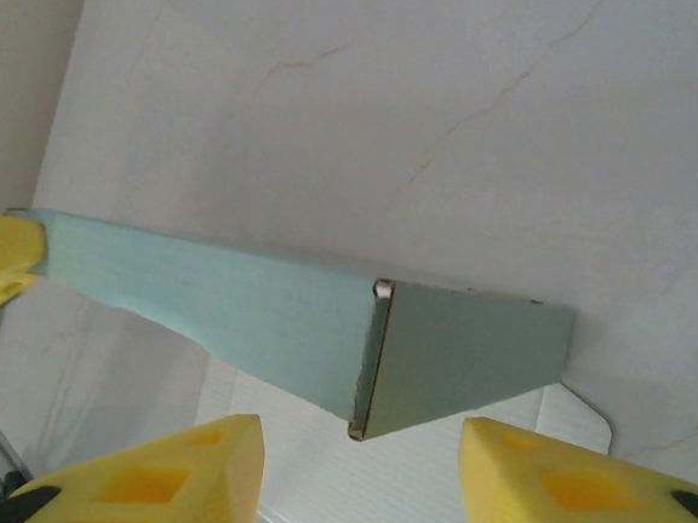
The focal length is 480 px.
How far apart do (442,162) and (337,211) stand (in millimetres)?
70

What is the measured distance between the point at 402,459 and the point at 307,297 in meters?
0.16

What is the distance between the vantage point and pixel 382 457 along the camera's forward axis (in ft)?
0.78

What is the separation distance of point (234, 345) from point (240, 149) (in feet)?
0.86

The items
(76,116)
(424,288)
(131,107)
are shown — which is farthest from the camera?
(76,116)

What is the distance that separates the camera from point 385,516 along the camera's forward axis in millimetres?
230

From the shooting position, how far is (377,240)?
10.30 inches

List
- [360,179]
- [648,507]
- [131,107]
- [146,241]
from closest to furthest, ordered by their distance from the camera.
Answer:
[648,507] → [146,241] → [360,179] → [131,107]

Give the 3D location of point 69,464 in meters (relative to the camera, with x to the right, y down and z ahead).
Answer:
(-0.257, 0.187, 0.435)

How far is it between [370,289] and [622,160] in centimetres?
15.6

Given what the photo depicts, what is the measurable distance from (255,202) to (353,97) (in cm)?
9.8

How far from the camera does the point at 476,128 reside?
0.773 ft

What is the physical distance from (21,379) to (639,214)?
615 mm

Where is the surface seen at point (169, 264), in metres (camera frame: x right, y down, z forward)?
(-0.051, 0.001, 0.136)

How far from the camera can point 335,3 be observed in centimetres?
31.4

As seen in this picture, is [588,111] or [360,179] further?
[360,179]

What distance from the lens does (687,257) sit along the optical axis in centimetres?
17.3

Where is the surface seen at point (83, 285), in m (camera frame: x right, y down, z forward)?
(-0.096, 0.009, 0.172)

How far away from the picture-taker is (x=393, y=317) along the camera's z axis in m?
0.09

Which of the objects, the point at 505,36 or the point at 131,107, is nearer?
the point at 505,36

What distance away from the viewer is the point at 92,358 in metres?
0.44

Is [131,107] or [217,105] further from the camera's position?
[131,107]

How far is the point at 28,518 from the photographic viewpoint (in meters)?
0.06
